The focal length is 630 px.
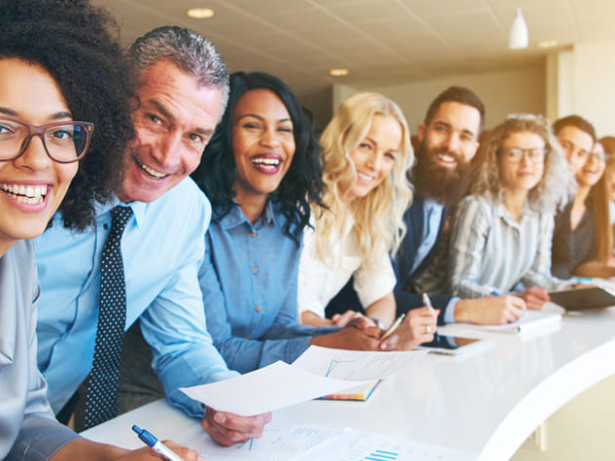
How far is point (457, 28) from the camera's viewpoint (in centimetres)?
688

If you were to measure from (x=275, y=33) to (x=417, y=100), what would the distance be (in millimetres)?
4070

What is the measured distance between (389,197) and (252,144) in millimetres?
796

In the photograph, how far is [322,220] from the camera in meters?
2.25

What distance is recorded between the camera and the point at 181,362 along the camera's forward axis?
1395 mm

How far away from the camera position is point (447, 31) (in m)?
6.99

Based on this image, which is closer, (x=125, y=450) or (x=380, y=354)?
(x=125, y=450)

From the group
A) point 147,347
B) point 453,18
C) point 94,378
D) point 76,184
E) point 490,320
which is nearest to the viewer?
point 76,184

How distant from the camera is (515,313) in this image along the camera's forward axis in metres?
2.22

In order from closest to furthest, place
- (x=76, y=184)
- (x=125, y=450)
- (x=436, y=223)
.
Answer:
(x=125, y=450)
(x=76, y=184)
(x=436, y=223)

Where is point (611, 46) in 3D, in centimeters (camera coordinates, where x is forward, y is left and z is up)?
(781, -372, 226)

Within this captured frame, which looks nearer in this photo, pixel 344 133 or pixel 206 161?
pixel 206 161

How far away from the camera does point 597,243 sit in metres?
3.97

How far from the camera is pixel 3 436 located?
0.92 meters

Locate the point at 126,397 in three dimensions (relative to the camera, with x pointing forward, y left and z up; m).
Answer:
(1.78, 0.52, -0.48)

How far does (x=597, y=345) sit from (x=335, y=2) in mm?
4704

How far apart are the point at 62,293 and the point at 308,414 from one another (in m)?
0.60

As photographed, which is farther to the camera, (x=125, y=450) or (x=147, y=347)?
(x=147, y=347)

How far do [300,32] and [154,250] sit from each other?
19.0 ft

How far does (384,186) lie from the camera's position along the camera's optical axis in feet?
8.12

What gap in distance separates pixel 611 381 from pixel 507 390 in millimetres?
814

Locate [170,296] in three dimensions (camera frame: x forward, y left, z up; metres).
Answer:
(1.52, 0.33, -0.16)

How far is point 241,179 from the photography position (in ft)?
6.21
